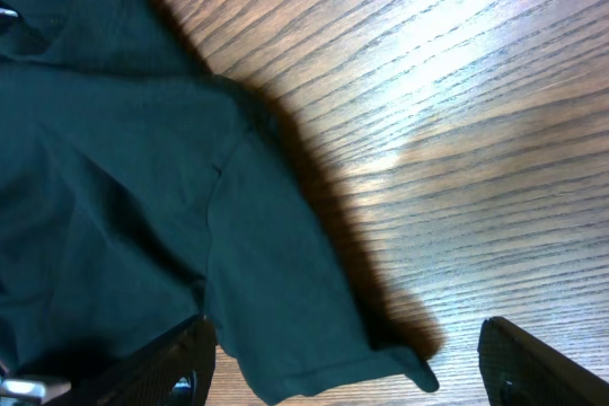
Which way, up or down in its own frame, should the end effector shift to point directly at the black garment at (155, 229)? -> down
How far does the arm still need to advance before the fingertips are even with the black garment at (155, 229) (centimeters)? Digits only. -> 14.0
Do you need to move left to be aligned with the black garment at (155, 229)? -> Yes
